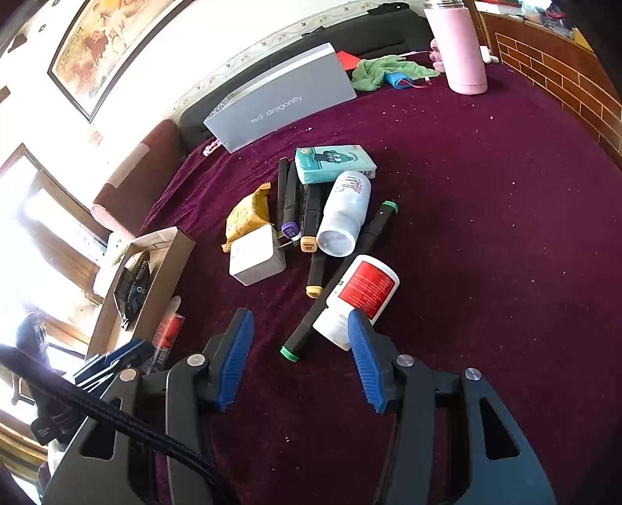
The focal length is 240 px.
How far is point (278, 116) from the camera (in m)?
0.390
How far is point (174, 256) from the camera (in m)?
0.299
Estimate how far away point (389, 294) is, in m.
0.138
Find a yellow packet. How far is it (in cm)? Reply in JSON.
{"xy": [249, 214], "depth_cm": 24.3}
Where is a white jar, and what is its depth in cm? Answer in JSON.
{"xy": [348, 199], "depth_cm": 18.0}
